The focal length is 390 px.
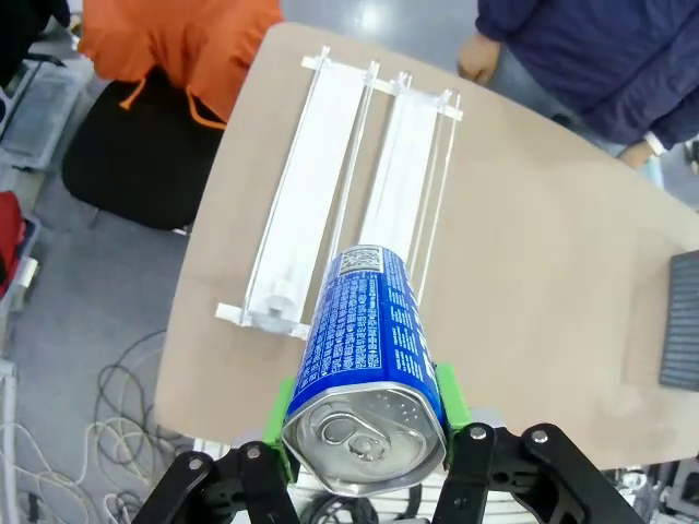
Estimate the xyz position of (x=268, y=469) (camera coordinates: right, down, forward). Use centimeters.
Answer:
(-2.4, 5.0, 9.5)

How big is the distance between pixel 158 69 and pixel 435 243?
3.220 ft

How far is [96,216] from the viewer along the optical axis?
4.105ft

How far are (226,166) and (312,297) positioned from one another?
0.202 metres

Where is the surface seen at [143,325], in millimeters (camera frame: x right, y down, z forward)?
(-766, 156, 1272)

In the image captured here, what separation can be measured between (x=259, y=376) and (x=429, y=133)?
16.00 inches

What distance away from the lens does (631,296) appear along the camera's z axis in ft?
2.050

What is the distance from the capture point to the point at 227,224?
471 millimetres

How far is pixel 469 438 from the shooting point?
100mm

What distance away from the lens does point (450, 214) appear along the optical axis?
54.1 centimetres

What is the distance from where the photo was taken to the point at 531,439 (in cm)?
9.6

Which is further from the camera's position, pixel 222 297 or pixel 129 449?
pixel 129 449

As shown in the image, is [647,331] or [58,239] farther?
[58,239]

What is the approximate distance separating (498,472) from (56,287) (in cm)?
160.6

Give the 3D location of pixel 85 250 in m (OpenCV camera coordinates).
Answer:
(-1.013, -0.119, 1.233)

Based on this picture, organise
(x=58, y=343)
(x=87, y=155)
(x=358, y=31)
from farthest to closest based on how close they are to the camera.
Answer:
(x=358, y=31), (x=58, y=343), (x=87, y=155)

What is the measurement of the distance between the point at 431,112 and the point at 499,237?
211 millimetres

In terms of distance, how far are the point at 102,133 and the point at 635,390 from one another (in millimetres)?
1432

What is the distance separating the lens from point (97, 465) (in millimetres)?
1172

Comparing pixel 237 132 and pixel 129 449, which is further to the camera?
pixel 129 449

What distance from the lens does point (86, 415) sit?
46.56 inches

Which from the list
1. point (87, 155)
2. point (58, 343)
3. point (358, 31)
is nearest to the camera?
point (87, 155)

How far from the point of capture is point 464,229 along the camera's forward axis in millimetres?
545
